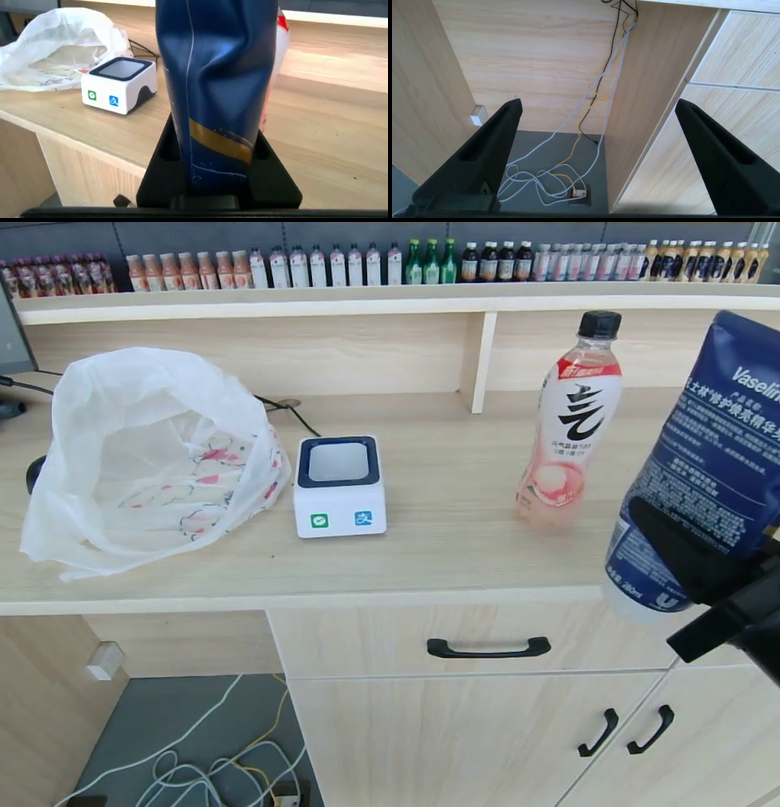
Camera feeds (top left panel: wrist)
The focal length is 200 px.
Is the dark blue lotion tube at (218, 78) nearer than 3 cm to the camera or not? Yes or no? No
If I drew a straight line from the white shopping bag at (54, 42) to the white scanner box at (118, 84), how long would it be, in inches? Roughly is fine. 16
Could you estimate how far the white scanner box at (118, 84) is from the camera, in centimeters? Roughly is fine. 32
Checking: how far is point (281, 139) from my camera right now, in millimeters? 307
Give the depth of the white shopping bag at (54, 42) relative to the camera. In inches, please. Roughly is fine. 22
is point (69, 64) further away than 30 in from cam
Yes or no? No
